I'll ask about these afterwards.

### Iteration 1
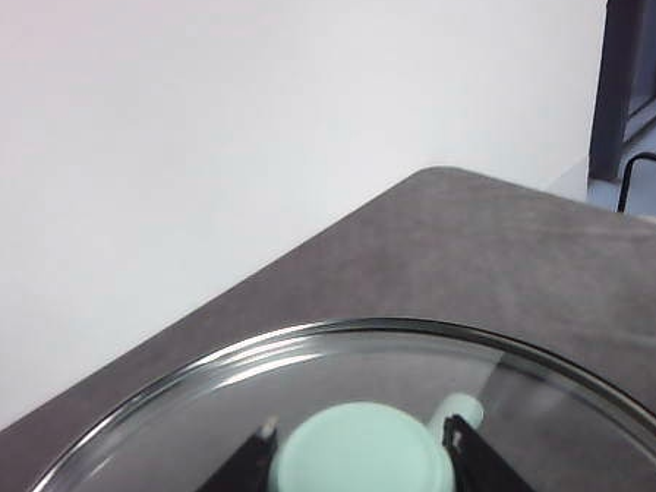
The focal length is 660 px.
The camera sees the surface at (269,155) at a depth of 30.5 inches.
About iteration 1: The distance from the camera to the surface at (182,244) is 28.3 inches.
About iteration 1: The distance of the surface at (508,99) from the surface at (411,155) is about 10.7 inches.

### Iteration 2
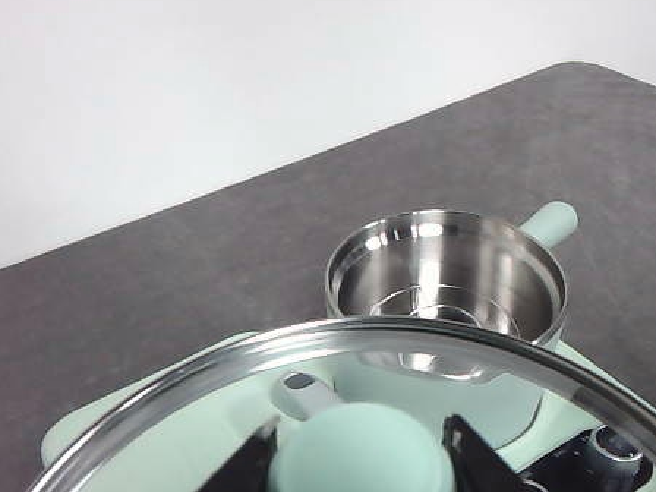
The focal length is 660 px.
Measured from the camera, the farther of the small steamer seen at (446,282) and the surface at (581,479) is the small steamer seen at (446,282).
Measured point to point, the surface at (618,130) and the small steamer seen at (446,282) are 19.9 inches apart.
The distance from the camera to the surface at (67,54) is 25.0 inches.
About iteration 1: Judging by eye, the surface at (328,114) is 32.5 inches from the camera.
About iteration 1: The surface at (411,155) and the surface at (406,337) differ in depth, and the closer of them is the surface at (406,337).

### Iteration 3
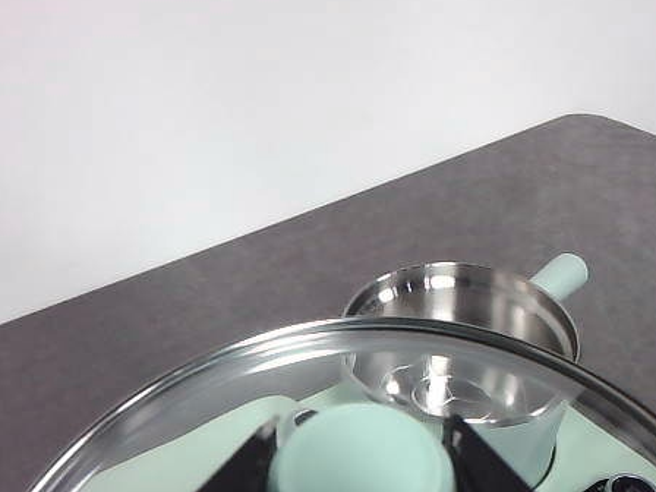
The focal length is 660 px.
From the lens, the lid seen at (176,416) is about 6.8 inches away.

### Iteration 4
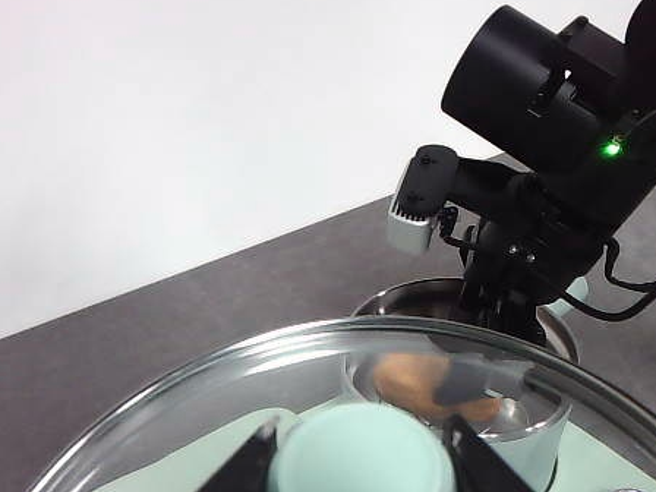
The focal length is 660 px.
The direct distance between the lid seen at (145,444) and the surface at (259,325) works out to 20.5 inches.
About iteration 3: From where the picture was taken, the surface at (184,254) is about 30.7 inches away.
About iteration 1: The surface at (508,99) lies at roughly 45.0 inches from the camera.
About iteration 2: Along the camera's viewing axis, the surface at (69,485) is 5.8 inches out.
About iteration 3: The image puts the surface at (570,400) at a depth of 6.3 inches.
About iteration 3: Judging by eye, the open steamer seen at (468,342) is 7.1 inches from the camera.
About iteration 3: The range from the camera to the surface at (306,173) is 32.6 inches.
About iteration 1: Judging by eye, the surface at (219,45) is 26.6 inches from the camera.
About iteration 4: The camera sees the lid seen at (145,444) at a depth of 6.4 inches.
